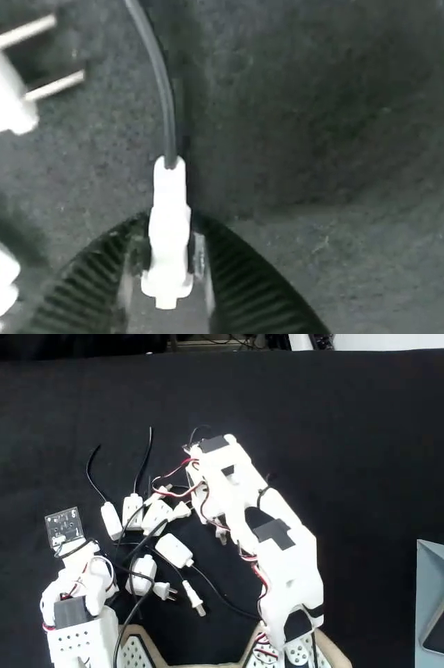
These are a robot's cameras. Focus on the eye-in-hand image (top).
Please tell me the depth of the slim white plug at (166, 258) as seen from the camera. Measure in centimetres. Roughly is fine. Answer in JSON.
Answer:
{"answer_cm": 12}
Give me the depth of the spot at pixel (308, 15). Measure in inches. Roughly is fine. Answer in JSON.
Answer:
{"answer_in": 3}
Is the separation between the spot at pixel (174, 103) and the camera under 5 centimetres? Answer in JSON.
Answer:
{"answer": false}
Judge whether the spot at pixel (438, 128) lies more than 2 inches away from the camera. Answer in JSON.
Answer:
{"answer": true}
